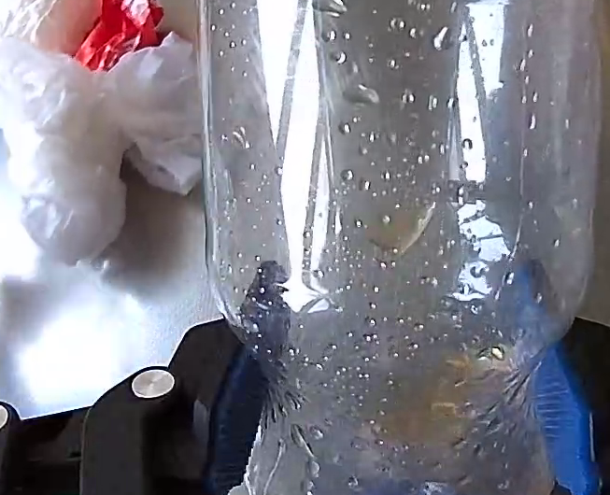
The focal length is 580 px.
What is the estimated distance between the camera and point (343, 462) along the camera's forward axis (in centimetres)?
9.3

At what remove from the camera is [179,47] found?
214 millimetres

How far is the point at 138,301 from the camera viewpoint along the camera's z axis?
0.202 meters

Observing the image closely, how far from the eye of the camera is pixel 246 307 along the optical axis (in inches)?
3.78

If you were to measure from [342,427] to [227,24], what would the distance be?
0.067m

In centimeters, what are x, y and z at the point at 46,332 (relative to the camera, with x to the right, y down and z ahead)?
(-10.2, 3.7, 21.0)

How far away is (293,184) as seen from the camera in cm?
8.6

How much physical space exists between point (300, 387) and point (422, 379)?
0.065 ft

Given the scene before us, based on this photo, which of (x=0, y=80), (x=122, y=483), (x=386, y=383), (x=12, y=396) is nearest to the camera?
(x=122, y=483)

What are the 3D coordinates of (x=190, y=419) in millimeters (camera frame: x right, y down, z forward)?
(-17, 25, 81)

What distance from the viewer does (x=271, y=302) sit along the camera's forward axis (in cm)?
9.3

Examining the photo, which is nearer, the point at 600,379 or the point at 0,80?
the point at 600,379

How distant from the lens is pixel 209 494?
0.072m

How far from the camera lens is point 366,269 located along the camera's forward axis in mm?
85

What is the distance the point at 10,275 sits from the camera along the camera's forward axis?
22.3 cm

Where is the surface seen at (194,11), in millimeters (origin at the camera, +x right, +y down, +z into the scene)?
(-52, -103, 240)

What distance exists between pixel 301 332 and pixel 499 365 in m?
0.032

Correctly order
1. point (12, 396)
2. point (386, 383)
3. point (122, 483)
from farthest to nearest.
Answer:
1. point (12, 396)
2. point (386, 383)
3. point (122, 483)

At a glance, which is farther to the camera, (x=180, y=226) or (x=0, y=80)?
(x=180, y=226)

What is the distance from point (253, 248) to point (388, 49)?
0.038m

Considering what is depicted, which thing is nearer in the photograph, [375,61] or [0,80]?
[375,61]

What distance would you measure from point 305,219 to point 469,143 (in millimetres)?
27

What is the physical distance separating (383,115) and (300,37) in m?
0.016
